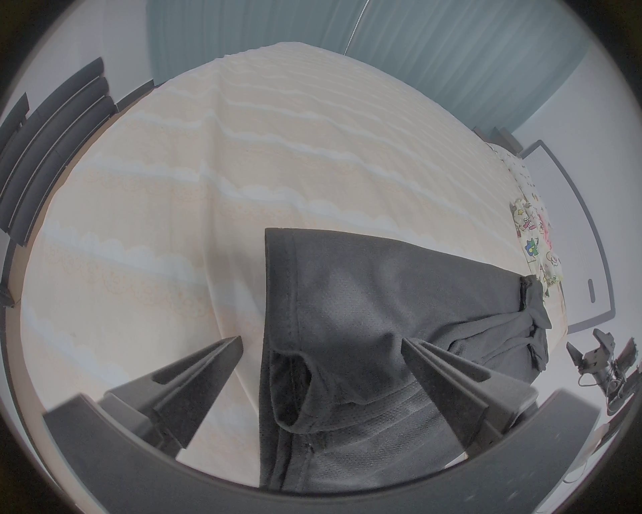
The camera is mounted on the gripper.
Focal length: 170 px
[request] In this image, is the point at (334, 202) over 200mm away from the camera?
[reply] nope
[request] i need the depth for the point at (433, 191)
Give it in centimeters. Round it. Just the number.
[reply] 20
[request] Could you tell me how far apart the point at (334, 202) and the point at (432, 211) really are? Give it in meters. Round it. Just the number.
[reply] 0.13
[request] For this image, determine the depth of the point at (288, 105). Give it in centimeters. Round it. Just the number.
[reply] 18
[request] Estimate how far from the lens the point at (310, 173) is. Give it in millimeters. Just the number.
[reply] 140
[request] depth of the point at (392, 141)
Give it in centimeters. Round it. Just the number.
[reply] 21
